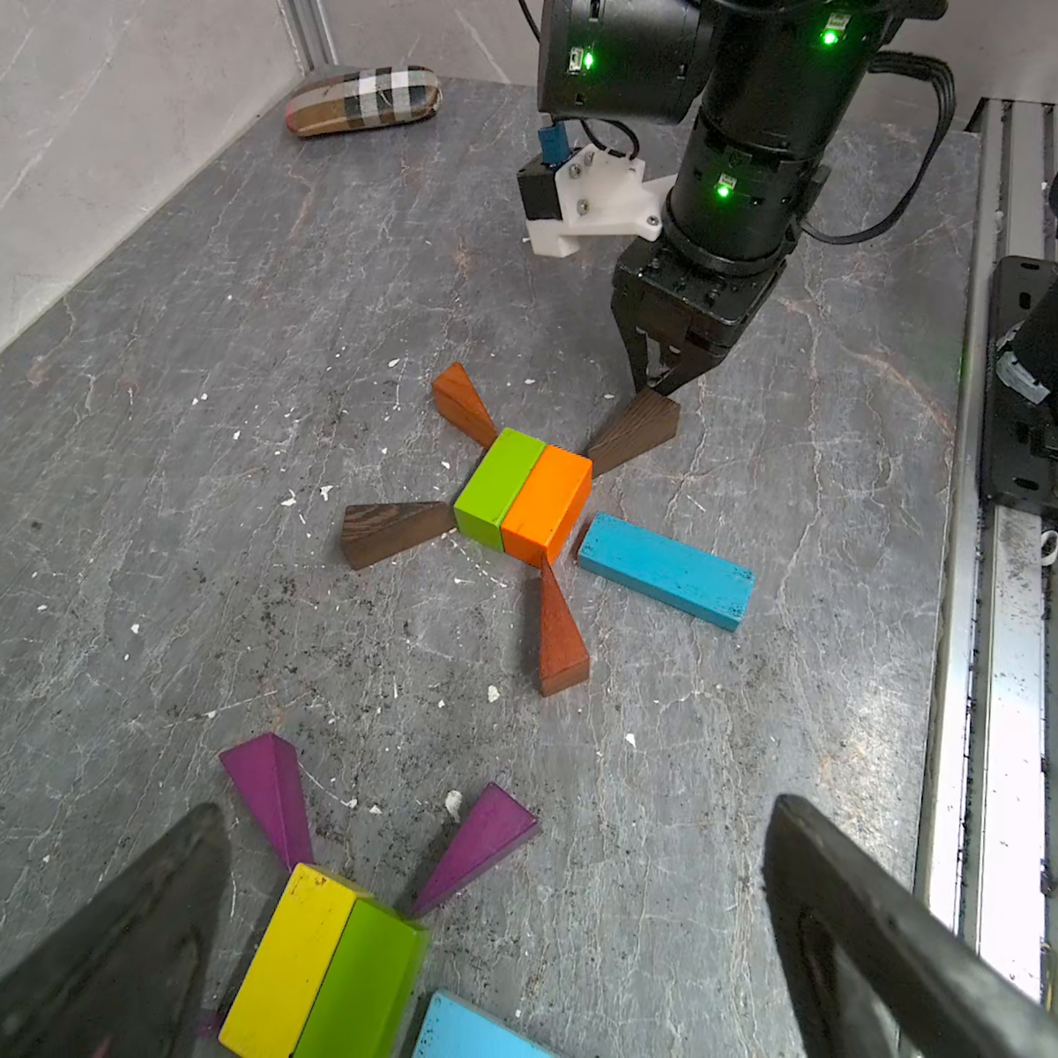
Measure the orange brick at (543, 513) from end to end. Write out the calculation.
Physical size ≈ 6.5 cm
Endpoints: (521, 559), (573, 454)
Size in the image = √((573 − 521)² + (559 − 454)²) = 117 px
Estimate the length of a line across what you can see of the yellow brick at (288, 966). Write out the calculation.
Physical size ≈ 2.8 cm
Endpoints: (258, 952), (321, 983)
Size in the image = √((321 − 258)² + (983 − 952)²) = 70 px
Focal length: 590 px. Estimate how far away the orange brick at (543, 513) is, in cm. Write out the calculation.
Distance = focal length × physical size / size in the image = 590 × 6.5 / 117 = 32.8 cm
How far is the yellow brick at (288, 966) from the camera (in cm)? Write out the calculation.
Distance = focal length × physical size / size in the image = 590 × 2.8 / 70 = 23.6 cm
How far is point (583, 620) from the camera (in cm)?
32.3
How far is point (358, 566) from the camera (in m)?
0.349
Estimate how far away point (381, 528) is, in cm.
33.3
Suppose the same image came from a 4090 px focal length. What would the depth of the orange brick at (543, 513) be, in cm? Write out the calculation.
Distance = focal length × physical size / size in the image = 4090 × 6.5 / 117 = 227.2 cm
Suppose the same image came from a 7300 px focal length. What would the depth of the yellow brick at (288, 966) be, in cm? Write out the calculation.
Distance = focal length × physical size / size in the image = 7300 × 2.8 / 70 = 292.0 cm
